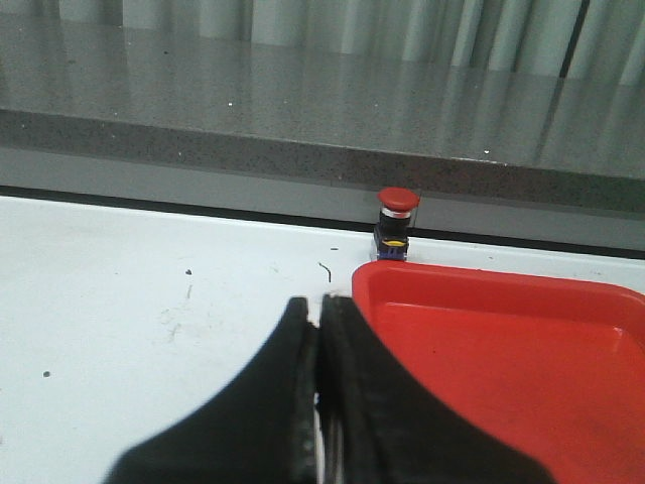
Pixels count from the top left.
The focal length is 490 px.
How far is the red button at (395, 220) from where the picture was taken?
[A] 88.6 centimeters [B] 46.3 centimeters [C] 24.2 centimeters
B
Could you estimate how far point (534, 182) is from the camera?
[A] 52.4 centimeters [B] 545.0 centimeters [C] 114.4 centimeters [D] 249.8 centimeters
A
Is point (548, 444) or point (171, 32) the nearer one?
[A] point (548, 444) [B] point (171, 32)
A
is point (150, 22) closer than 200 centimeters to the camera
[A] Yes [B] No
A
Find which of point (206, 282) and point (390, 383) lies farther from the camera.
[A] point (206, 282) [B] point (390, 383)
A
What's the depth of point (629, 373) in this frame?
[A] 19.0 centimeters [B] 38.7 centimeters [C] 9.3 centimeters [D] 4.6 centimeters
B
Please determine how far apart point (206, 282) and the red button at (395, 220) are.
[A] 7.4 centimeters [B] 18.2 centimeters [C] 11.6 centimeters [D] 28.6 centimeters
B
